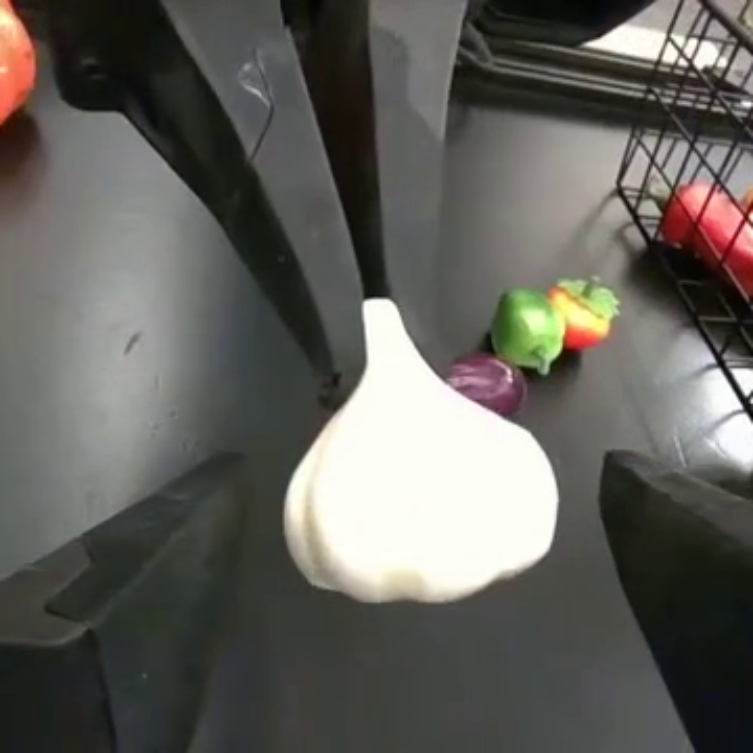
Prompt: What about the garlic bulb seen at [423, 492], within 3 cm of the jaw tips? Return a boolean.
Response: true

